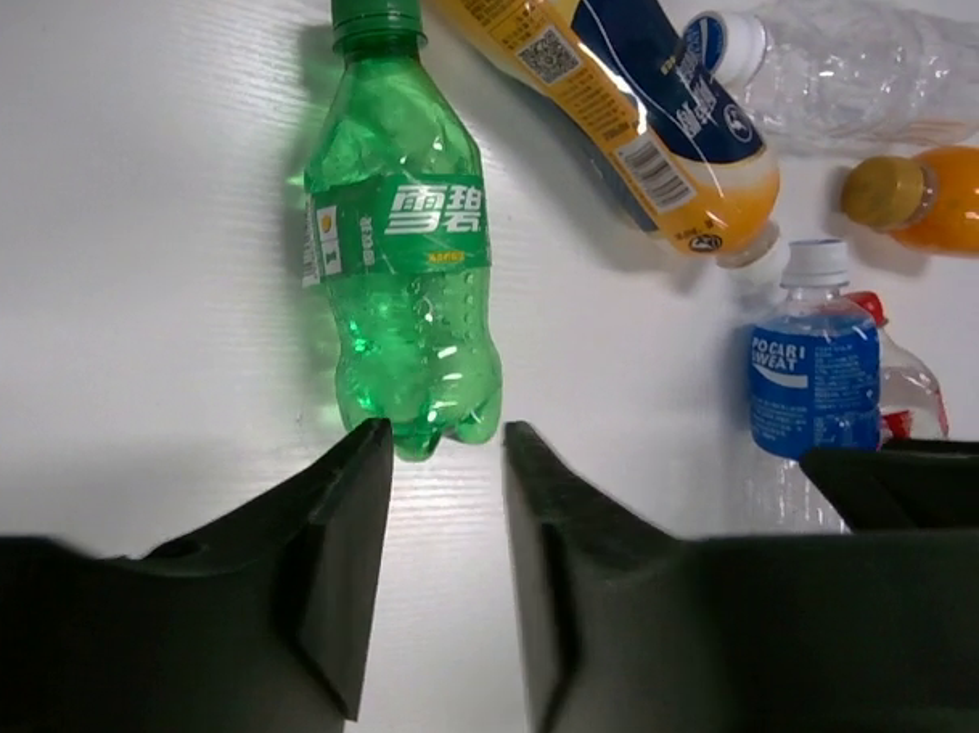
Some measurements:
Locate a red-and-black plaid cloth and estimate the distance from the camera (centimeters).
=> No red-and-black plaid cloth in view, so I can't say.
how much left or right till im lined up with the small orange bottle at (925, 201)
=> Right: 26cm.
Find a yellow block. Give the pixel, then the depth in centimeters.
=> This photo doesn't show any yellow block.
